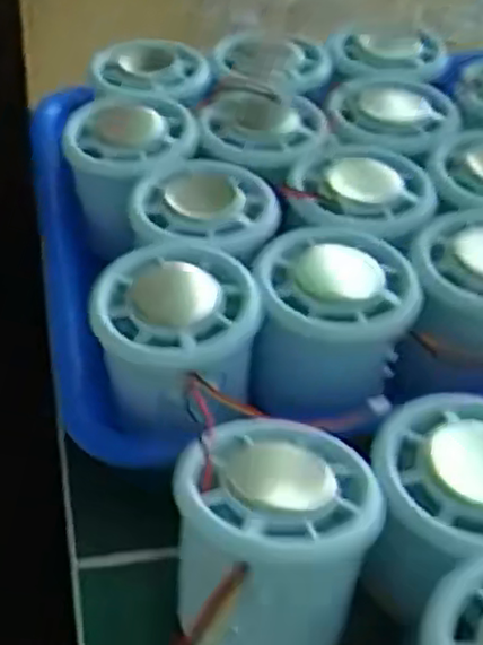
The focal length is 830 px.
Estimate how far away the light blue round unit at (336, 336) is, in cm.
29.8
